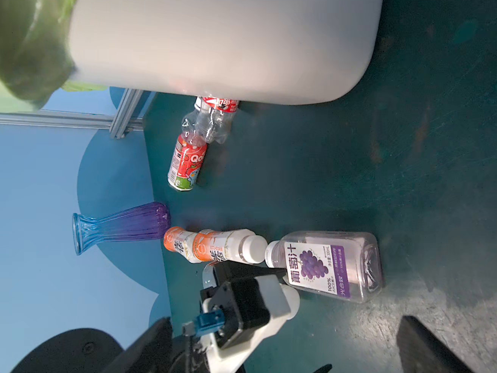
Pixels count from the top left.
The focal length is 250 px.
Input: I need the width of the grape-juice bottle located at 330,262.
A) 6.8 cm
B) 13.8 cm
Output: A)
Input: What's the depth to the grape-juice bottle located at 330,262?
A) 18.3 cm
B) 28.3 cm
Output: B)
